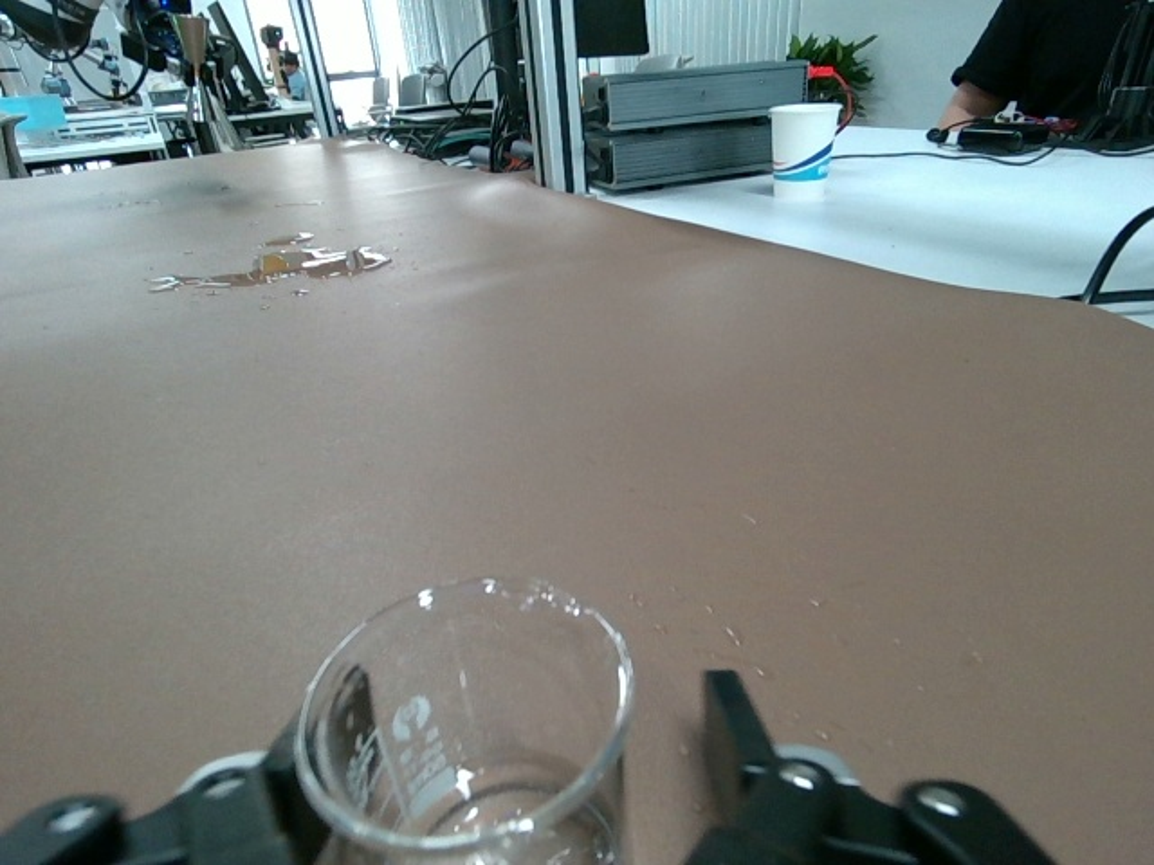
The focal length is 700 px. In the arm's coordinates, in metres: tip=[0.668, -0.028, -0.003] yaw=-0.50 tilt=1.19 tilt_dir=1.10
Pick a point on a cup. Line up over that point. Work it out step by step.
Cup: pixel (462, 728)
Going straight down, the gripper lands at: (535, 688)
Error right in the image ≈ -0.016 m
Error up in the image ≈ -0.011 m
Image right, in the arm's axes = (cos(yaw), sin(yaw)) = (cos(-0.50), sin(-0.50)) = (0.878, -0.479)
Image up, in the arm's axes = (-sin(yaw), cos(yaw)) = (0.479, 0.878)
Move = error right × image right + error up × image up = -0.016 × (0.878, -0.479) + (-0.011) × (0.479, 0.878) = (-0.019, -0.002) m
Target = tip + move = (0.668, -0.028) + (-0.019, -0.002) = (0.649, -0.030) m
Distance to move = √((-0.019)² + (-0.002)²) = 0.019 m
Lined up before moving (within 0.02 m)? 0.019 < 0.02, so yes
